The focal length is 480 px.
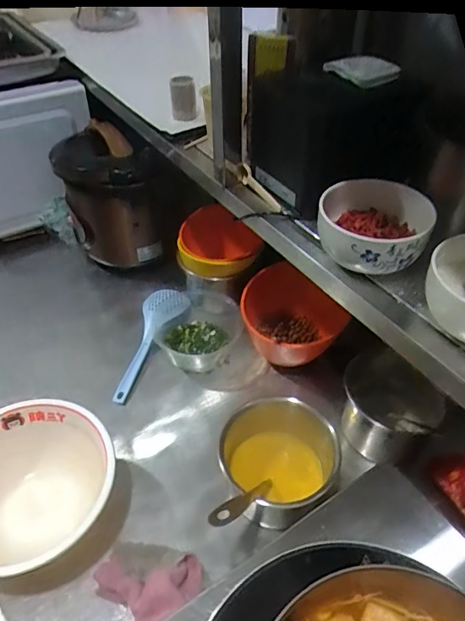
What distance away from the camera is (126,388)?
0.71 metres

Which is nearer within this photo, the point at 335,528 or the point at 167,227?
the point at 335,528

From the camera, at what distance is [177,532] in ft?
1.85

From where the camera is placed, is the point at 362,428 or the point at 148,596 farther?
the point at 362,428

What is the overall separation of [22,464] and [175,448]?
19.5 cm

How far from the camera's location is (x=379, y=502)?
1.587 ft

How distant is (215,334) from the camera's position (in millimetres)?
794

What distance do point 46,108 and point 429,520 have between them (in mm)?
852

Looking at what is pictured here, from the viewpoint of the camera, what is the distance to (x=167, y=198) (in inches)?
32.81

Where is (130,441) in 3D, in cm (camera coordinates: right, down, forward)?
(-14.4, 18.5, 67.4)

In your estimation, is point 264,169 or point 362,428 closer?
point 264,169

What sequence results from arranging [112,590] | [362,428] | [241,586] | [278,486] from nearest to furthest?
[241,586] → [112,590] → [278,486] → [362,428]

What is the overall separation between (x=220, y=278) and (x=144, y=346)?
0.17 m

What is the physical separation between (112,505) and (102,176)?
50.1cm

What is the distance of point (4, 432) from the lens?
0.58 meters

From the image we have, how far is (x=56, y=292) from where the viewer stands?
898mm

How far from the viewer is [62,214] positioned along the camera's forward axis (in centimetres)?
95.4

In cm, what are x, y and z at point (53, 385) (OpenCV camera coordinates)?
(-27.1, 11.3, 72.1)

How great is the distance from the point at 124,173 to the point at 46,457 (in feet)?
1.47

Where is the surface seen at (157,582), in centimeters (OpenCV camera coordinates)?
(-7.7, 27.8, 48.7)

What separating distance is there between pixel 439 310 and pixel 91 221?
62.9cm

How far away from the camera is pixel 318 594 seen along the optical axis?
1.246 feet

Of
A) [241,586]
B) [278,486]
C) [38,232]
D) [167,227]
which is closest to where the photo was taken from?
[241,586]
